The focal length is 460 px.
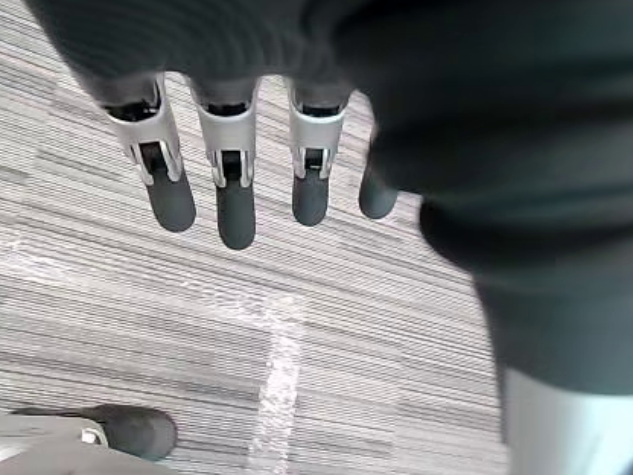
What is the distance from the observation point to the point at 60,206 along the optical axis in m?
0.485

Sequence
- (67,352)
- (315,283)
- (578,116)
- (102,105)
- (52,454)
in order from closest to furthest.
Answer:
(578,116) < (102,105) < (52,454) < (67,352) < (315,283)

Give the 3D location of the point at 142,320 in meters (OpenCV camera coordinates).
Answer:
(-0.198, 0.093, 0.495)

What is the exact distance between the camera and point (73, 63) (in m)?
0.085

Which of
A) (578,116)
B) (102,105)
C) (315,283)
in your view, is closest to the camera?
(578,116)

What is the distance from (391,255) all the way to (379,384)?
7.36 inches

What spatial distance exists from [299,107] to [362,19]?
0.307ft

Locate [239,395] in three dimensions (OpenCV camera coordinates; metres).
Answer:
(-0.093, 0.190, 0.528)

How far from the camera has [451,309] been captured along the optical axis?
71.4 centimetres

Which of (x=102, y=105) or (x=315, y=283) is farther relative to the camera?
(x=315, y=283)

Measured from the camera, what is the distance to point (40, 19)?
0.247 feet

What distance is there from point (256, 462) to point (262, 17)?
0.548 m

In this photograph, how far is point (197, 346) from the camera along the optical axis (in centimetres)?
51.8

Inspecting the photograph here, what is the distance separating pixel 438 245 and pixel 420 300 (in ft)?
2.124

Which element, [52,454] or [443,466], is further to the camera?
[443,466]

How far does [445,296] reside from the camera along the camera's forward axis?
71.4 cm

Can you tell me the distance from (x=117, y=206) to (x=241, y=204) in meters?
0.391

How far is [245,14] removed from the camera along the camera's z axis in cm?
6.6

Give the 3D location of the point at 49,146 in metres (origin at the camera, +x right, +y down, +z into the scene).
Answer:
(-0.293, -0.099, 0.495)

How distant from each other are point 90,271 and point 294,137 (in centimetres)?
40.9

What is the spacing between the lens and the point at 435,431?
652 mm

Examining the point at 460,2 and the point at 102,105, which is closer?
the point at 460,2

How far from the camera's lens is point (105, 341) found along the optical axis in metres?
0.473
